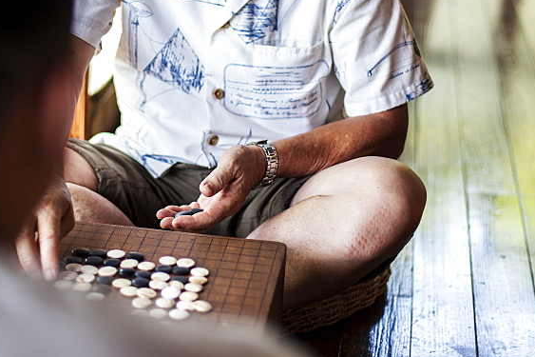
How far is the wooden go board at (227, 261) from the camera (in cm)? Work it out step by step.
Endpoints: (61, 255), (283, 285)
Physical size ≈ 30.0 cm
Size in pixels = √((283 − 61)² + (285 − 255)²) = 224 px
Focal length ≈ 1010 px
Distance = focal length × physical size ÷ size in pixels = 1010 × 30.0 ÷ 224 = 135.3 cm
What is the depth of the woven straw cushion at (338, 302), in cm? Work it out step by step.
Endpoints: (283, 324), (389, 277)
Physical size ≈ 22.2 cm
Size in pixels = √((389 − 283)² + (324 − 277)²) = 116 px
Distance = focal length × physical size ÷ size in pixels = 1010 × 22.2 ÷ 116 = 193.3 cm
